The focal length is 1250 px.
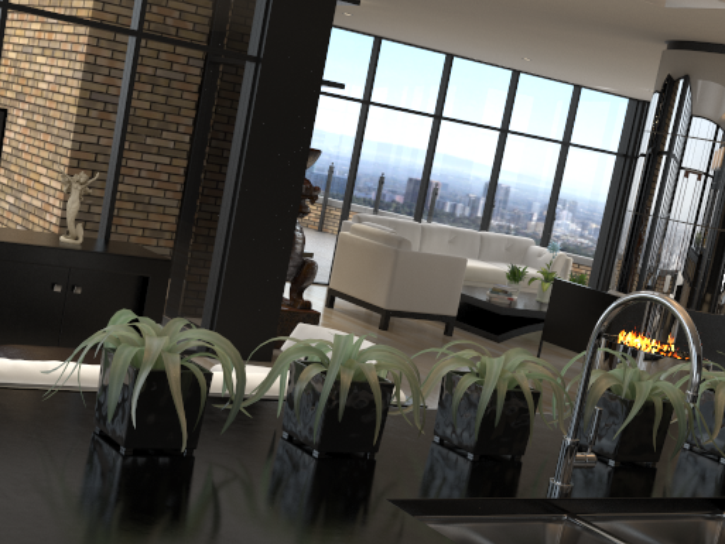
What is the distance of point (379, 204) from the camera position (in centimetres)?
1396

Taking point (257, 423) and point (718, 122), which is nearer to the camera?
point (257, 423)

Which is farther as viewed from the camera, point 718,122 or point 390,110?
point 390,110

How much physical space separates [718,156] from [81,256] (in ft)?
14.7

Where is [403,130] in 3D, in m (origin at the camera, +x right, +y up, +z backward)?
(0.45, 1.56, -13.94)

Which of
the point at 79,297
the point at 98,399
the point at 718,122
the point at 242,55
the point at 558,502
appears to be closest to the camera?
the point at 98,399

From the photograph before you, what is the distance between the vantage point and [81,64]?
7697 millimetres

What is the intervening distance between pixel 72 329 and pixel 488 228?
8242mm

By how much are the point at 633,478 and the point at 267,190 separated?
6.05 metres

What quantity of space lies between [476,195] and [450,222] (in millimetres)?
473

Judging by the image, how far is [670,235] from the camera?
29.3 ft

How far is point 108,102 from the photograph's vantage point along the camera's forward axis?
7.84 meters

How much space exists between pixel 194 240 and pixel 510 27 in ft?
11.4

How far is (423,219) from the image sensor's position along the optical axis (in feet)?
47.0

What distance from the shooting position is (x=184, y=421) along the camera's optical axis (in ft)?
6.69

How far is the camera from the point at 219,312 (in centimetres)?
844

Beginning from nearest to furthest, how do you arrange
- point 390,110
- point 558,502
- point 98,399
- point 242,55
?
point 98,399, point 558,502, point 242,55, point 390,110

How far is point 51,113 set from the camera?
7.65 m

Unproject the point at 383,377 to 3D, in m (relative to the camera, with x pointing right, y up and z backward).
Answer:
(0.04, -0.21, -2.41)

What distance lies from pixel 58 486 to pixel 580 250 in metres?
14.3

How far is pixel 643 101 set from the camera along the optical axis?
15.7 meters

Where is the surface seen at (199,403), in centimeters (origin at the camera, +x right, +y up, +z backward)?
(-28, -23, -215)

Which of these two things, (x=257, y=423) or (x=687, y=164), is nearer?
(x=257, y=423)
